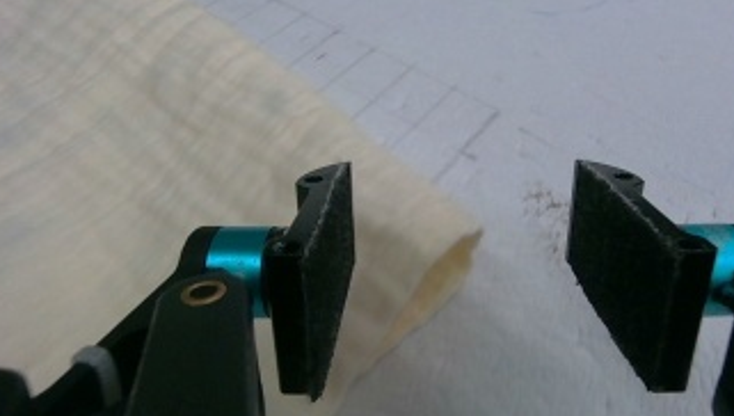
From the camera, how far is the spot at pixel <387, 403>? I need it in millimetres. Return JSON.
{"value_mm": 124}

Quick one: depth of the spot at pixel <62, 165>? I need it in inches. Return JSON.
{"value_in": 6.9}

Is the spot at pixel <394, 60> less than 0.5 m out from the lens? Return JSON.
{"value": true}

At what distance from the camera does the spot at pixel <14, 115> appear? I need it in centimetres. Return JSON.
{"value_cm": 19.1}

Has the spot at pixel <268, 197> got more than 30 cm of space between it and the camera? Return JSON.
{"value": false}

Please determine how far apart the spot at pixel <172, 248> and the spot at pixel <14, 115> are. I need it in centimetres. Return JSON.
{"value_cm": 9.2}

